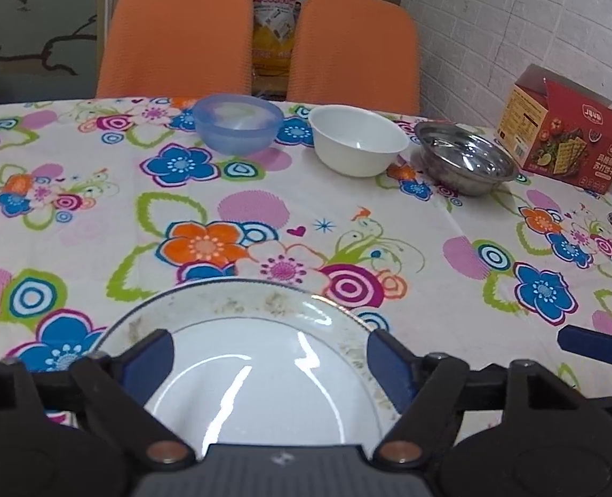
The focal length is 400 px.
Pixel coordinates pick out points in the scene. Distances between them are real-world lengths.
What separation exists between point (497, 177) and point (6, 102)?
1.67m

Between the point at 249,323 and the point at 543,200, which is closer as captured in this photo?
the point at 249,323

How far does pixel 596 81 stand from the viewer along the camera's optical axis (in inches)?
23.45

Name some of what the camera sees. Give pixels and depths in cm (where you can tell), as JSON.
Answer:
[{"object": "red cracker box", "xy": [567, 130], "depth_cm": 51.6}, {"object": "white deep plate", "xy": [242, 306], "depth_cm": 23.3}, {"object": "blue bowl", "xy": [237, 122]}, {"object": "white bowl", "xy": [357, 146]}, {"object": "steel bowl", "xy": [466, 157]}]

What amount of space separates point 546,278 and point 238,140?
351mm

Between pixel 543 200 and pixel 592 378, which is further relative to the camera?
pixel 543 200

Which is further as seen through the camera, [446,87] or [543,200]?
[446,87]

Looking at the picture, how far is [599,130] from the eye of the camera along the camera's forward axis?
0.51 meters

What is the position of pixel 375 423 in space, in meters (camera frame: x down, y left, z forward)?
(0.096, -0.039, 0.202)

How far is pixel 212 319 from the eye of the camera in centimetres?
22.7

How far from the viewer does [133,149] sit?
39.3cm

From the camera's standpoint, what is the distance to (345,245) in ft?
1.13

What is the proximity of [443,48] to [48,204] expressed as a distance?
1.19m

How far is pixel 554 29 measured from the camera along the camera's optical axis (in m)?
0.67

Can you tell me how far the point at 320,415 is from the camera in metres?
0.21

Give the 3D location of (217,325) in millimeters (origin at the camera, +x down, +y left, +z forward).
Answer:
(45, 52, 227)

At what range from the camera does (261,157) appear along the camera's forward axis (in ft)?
1.40

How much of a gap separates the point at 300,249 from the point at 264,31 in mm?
1079
